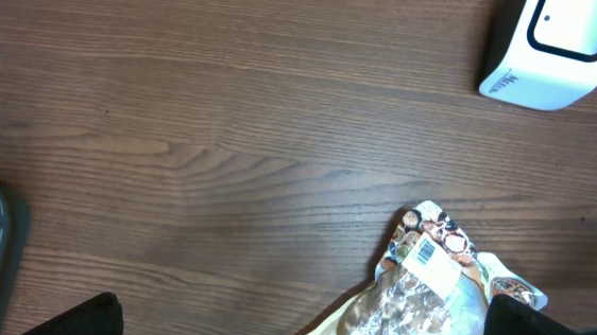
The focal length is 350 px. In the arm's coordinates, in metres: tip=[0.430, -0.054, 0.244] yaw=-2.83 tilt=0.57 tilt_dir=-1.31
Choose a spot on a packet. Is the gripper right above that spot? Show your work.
Packet: pixel (402, 334)
Spot straight below the gripper: (289, 253)
Gap right in the picture ≈ 0.102 m
Gap up in the picture ≈ -0.071 m
Picture right, in the arm's axes = (cos(yaw), sin(yaw)) = (cos(-2.83), sin(-2.83)) = (-0.952, -0.307)
Picture up, in the arm's axes = (-sin(yaw), cos(yaw)) = (0.307, -0.952)
Move = gap right · picture right + gap up · picture up = 0.102 · (-0.952, -0.307) + (-0.071) · (0.307, -0.952) = (-0.119, 0.036) m
New position = tip + move = (0.430, -0.054) + (-0.119, 0.036) = (0.311, -0.018) m
Length of the move = √((-0.119)² + 0.036²) = 0.124 m
Lined up (within 0.02 m)? 0.124 ≥ 0.02, so no
